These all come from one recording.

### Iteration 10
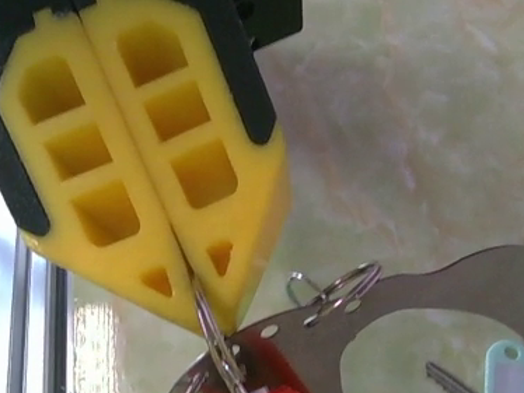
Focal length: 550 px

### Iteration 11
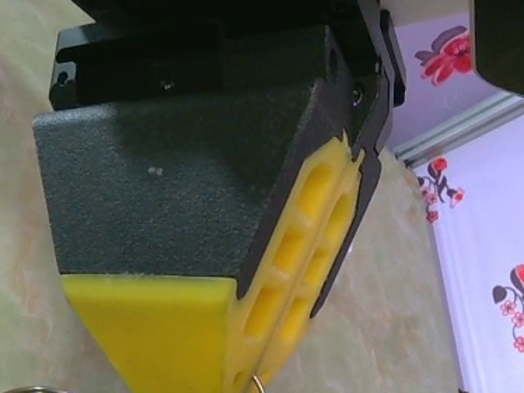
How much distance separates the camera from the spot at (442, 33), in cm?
Somewhere near 75.9 cm.
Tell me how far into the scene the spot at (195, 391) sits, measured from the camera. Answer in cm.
Around 9.7 cm.

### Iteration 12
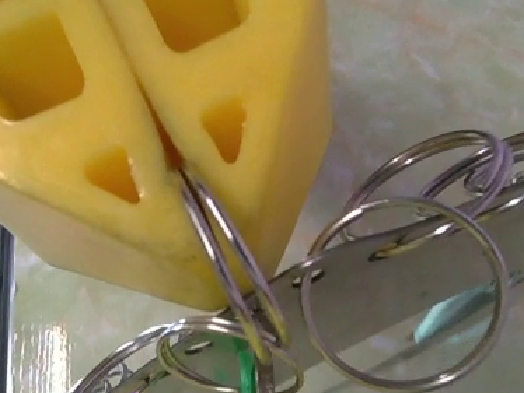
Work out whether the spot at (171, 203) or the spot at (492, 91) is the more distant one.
The spot at (492, 91) is more distant.
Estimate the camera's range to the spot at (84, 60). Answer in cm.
Roughly 5.8 cm from the viewpoint.
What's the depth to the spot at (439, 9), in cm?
Roughly 41.0 cm from the viewpoint.
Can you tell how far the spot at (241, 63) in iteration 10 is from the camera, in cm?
9.8 cm from the camera.

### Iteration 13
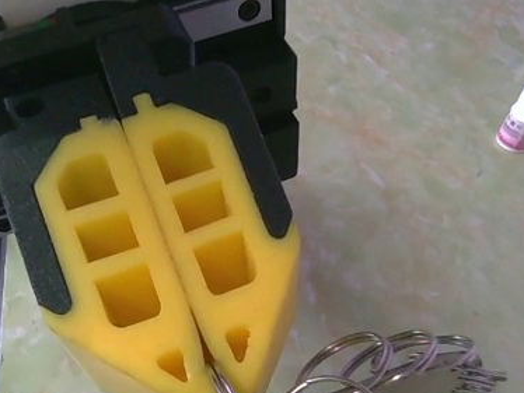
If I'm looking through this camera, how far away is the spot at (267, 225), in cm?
It's about 10.7 cm away.
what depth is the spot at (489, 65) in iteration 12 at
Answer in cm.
37.6 cm from the camera.
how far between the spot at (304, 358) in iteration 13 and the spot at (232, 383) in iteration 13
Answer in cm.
My estimate is 23.2 cm.
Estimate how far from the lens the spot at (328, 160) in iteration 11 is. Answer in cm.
Close to 10.0 cm.
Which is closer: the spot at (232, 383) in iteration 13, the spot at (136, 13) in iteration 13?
The spot at (232, 383) in iteration 13 is in front.
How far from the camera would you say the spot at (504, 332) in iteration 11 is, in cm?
It's roughly 68.6 cm from the lens.
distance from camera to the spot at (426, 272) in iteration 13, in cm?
I'd say 36.9 cm.
